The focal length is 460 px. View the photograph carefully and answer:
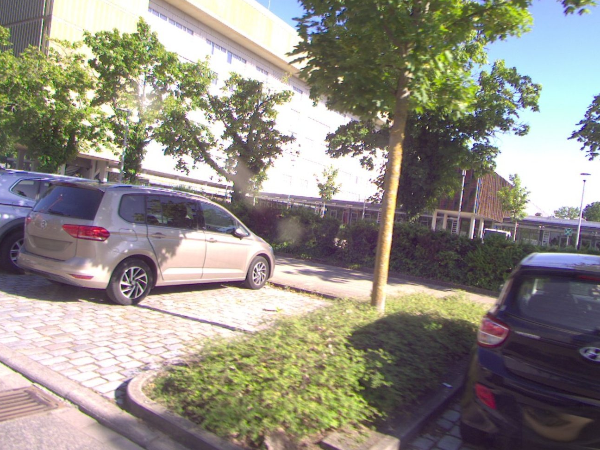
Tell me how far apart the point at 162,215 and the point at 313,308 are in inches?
108

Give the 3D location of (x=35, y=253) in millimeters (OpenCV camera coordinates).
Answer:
(-3505, 379, 6470)

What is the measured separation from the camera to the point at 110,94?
969 inches

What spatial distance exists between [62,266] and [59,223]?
55 cm

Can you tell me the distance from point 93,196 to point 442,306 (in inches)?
196

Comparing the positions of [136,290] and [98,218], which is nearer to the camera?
[98,218]

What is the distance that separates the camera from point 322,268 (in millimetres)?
12523

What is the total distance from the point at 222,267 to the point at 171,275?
3.64ft

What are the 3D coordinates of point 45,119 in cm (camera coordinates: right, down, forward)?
(-1275, -509, 2453)

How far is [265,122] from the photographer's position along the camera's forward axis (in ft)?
50.6

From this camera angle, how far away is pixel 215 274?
25.9 ft

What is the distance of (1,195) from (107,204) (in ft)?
8.47

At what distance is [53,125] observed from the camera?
27698mm

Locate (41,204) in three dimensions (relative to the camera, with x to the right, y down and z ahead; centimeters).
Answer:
(-353, -26, 668)

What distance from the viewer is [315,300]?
8464mm

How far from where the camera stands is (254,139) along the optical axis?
16.4m

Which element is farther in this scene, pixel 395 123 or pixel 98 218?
pixel 98 218

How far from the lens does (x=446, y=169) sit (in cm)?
1321

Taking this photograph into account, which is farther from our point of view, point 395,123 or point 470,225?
point 470,225

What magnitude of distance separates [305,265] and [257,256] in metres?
4.09

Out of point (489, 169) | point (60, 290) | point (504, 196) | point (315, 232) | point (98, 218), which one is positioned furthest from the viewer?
point (504, 196)

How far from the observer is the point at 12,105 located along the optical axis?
25687mm

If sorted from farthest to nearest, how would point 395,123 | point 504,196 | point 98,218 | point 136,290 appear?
point 504,196 > point 136,290 > point 98,218 > point 395,123
